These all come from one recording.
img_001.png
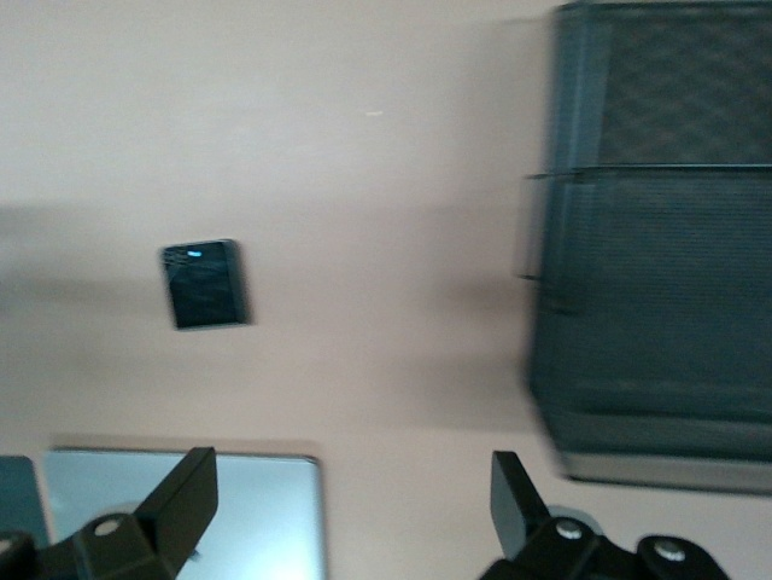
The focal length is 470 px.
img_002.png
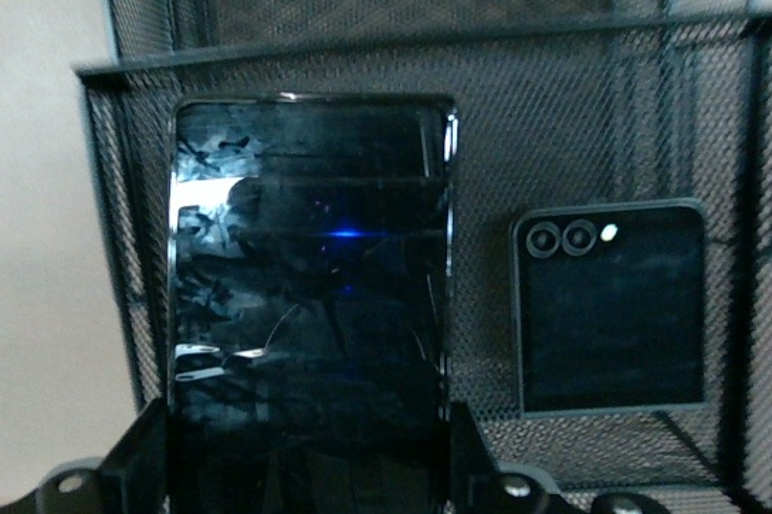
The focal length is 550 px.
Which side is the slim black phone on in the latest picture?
right
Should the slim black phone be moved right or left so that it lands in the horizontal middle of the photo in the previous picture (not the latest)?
right
